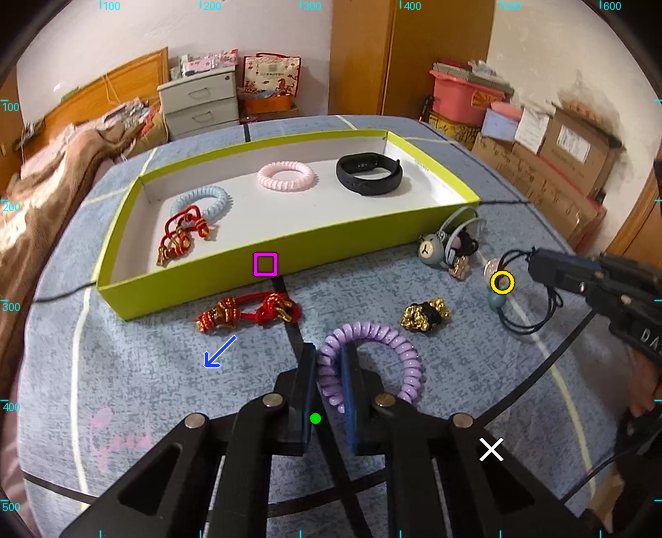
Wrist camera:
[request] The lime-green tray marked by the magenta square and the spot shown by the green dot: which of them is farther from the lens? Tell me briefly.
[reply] The lime-green tray marked by the magenta square is deeper.
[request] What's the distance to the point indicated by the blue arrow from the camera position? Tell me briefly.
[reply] I'd estimate 11.8 centimetres.
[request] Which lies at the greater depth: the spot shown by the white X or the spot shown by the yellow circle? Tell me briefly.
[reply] I think the spot shown by the yellow circle.
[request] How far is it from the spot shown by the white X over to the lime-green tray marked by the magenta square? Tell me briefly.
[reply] Close to 13.5 centimetres.
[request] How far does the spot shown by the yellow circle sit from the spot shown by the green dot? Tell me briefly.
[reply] Around 13.3 centimetres.
